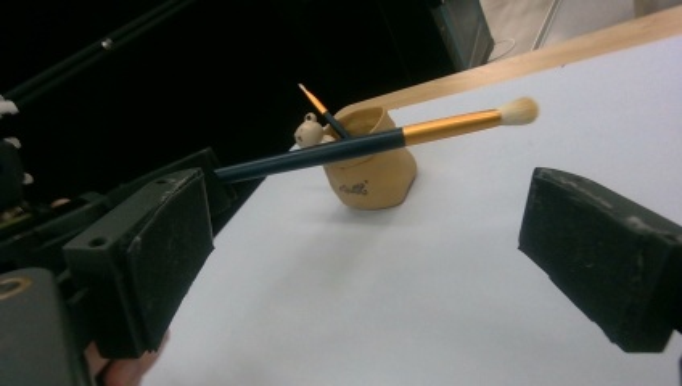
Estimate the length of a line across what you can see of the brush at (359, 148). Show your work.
True size ≈ 12.0 cm
Edge pixels: (221, 180), (537, 108)
Size in pixels = sqrt((537 - 221)^2 + (180 - 108)^2) = 324 px
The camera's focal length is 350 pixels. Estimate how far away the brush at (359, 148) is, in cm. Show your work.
Distance = focal length * true size / size in pixels = 350 * 12.0 / 324 = 13.0 cm
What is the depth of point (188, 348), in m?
0.339
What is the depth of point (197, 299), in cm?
40.0
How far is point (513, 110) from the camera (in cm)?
12.3
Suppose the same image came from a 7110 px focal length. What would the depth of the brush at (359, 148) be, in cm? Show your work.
Distance = focal length * true size / size in pixels = 7110 * 12.0 / 324 = 263.3 cm
